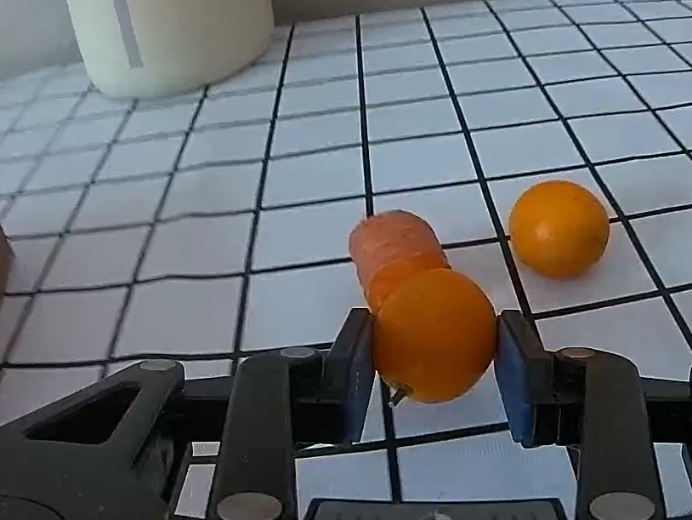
vertically in the picture, does the round orange fruit at (434, 335) go down or up to reach the small round orange at (557, 228)? Return JSON.
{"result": "up"}
To get the small round orange at (557, 228) over to the round orange fruit at (434, 335), would it have to go right or left in the image? Return JSON.
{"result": "left"}
Is the small round orange at (557, 228) too wide for the robot's fingers, which open to 5 centimetres? Return JSON.
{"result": false}
